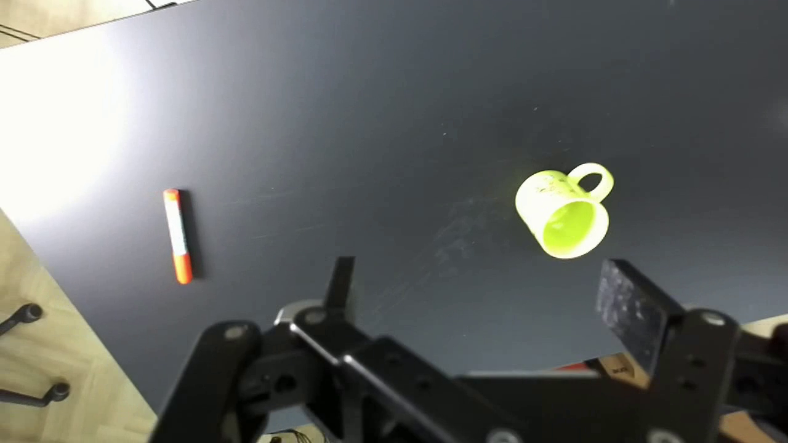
The breadth of the cup is about 10.0cm.
The cup sits 61.6cm from the camera.
